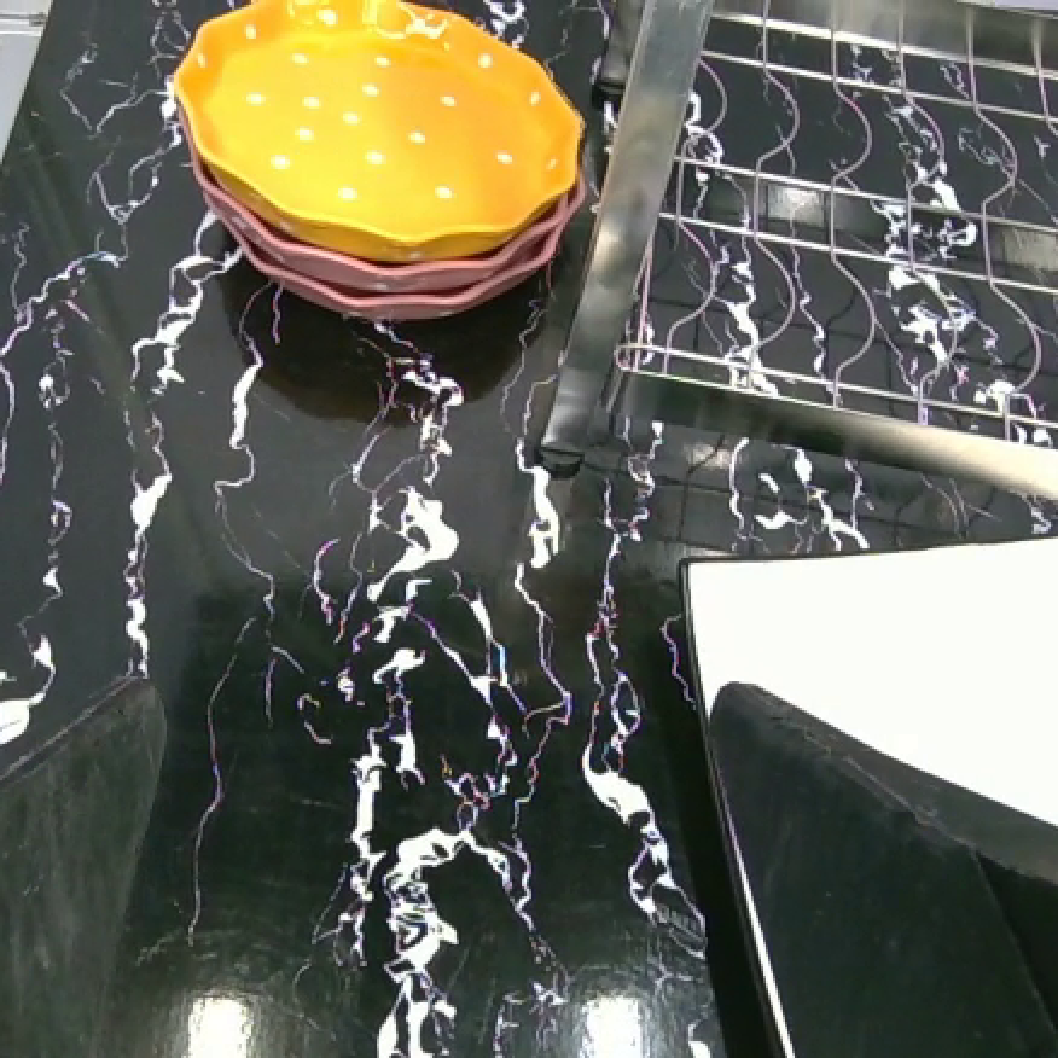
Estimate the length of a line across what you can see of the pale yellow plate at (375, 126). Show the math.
Actual size: about 19.0 cm
Opposite edges: (192, 130), (580, 130)
Size in the image = 580 - 192 = 388 px
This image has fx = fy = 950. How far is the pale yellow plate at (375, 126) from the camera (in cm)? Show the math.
Depth = focal length * actual size / size in the image = 950 * 19.0 / 388 = 46.5 cm
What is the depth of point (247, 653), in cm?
39.4
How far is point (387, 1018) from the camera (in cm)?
33.9
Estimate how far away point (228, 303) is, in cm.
47.2
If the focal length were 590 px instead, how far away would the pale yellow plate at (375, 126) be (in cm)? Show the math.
Depth = focal length * actual size / size in the image = 590 * 19.0 / 388 = 28.9 cm
